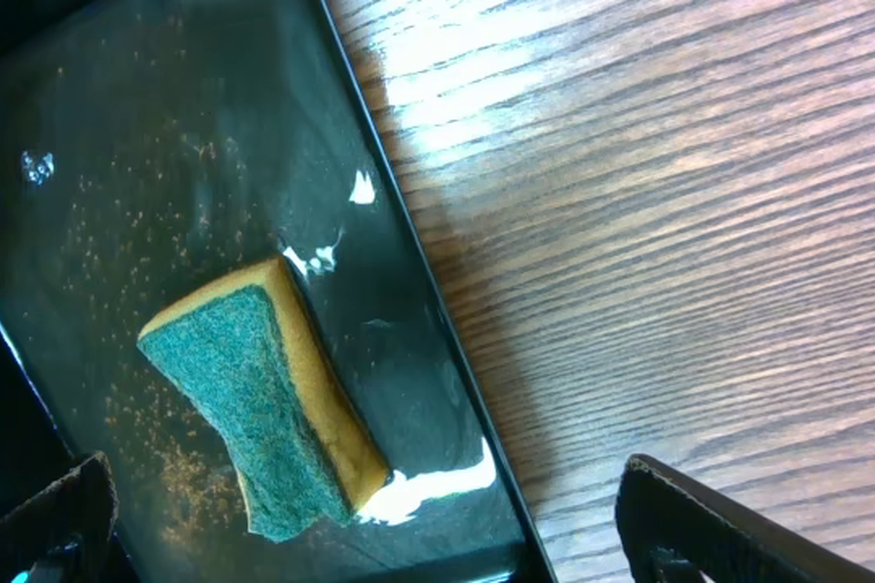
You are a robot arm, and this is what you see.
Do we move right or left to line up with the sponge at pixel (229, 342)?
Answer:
Left
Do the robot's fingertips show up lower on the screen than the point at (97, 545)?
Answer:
No
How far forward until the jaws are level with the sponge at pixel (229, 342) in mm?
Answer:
76 mm
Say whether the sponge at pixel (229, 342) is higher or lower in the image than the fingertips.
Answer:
Higher
